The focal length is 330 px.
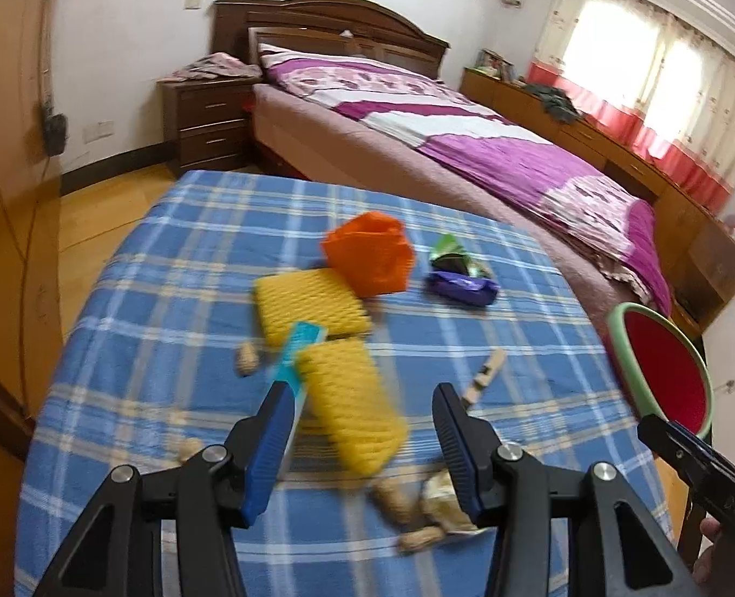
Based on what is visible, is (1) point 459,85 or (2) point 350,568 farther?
(1) point 459,85

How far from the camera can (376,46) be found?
190.8cm

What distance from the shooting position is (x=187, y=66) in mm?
1209

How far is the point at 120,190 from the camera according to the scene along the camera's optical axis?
128.8 centimetres

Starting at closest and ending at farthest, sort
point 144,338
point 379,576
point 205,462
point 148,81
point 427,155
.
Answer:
point 205,462, point 379,576, point 144,338, point 427,155, point 148,81

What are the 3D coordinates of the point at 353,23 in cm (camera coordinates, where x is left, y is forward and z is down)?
(9.4, 169.1, -187.4)

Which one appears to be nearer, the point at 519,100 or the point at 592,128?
the point at 592,128

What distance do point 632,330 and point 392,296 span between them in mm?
422

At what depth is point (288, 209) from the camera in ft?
1.274

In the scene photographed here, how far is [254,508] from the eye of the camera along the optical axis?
0.064 m

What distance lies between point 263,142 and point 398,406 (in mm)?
1575

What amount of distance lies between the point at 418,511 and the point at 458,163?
3.165ft

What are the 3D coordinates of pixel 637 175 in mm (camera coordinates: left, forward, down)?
(-2359, 2039, -1086)

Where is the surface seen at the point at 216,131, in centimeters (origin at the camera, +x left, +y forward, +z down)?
(74.8, 138.3, -83.4)

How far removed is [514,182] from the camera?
860 mm

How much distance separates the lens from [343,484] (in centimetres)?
18.4

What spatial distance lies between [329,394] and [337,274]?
0.454ft

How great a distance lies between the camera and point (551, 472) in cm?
6.8

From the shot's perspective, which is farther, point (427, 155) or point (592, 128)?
point (592, 128)

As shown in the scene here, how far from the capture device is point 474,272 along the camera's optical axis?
14.59 inches

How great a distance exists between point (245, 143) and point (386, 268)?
1.640m

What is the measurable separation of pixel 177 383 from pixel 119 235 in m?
1.282

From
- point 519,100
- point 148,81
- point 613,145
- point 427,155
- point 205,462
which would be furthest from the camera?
point 519,100
